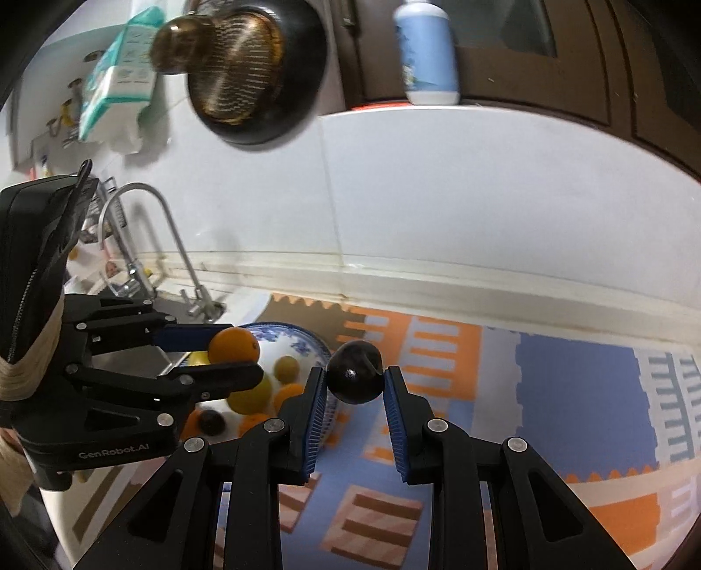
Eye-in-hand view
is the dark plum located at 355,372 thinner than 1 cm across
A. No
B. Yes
A. No
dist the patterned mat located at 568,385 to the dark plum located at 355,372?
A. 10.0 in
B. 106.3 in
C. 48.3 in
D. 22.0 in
A. 10.0 in
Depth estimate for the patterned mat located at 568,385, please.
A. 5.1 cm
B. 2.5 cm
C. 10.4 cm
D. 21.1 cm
D. 21.1 cm
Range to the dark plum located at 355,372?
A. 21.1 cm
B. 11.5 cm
B. 11.5 cm
